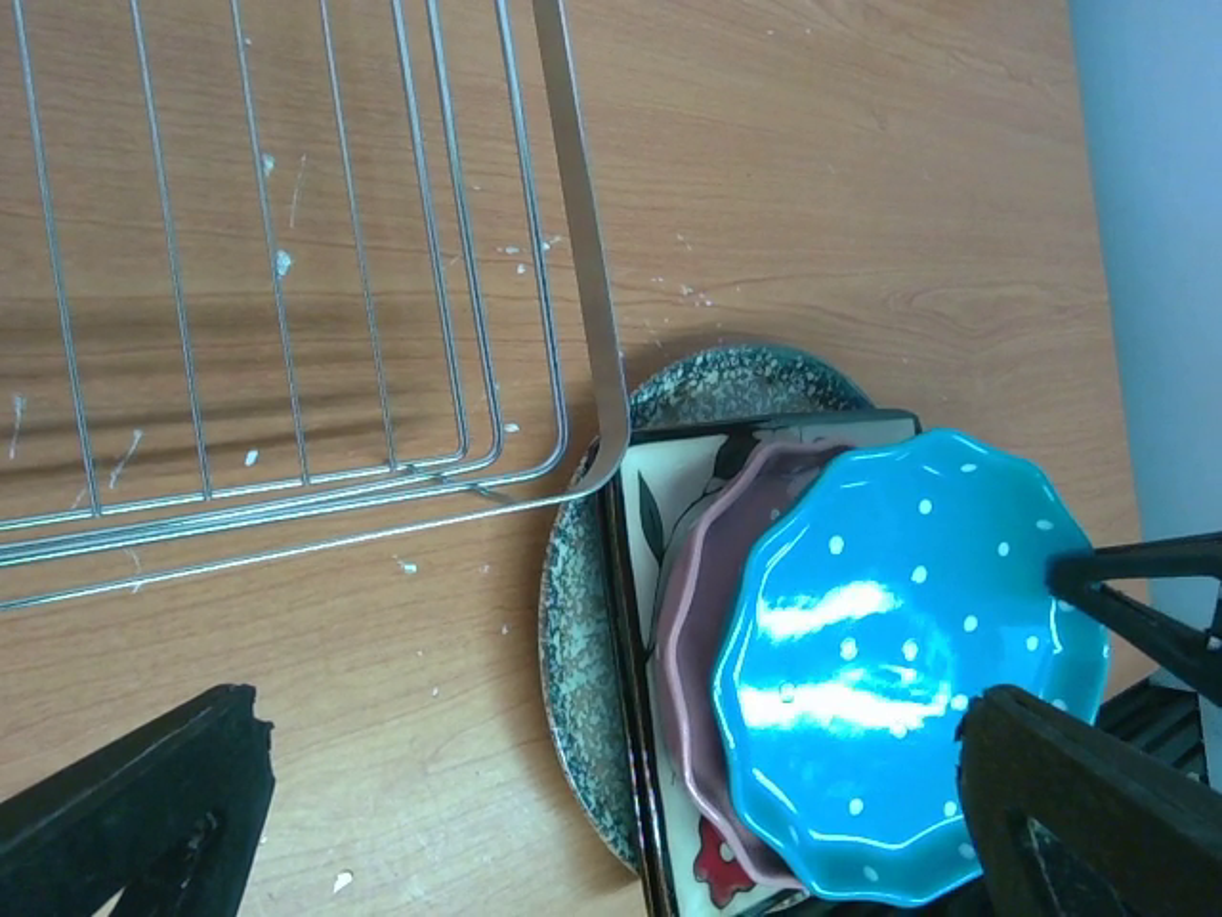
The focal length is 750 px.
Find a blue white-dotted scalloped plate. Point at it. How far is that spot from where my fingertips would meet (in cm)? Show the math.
Where the fingertips would meet: pixel (615, 734), depth ≈ 9.5 cm
Blue white-dotted scalloped plate: pixel (892, 600), depth ≈ 31.8 cm
Ahead = object depth - fingertip depth = 31.8 - 9.5 = 22.3 cm
Right of the fingertips ≈ 12.1 cm
Down from the fingertips ≈ 2.5 cm
Total distance = √(ahead² + right² + down²) = √(22.3² + 12.1² + 2.5²) = 25.5 cm
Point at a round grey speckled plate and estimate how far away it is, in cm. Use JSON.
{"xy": [728, 383], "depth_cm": 37.4}
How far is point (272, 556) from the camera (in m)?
0.264
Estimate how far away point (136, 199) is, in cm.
25.1
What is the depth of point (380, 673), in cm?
28.2
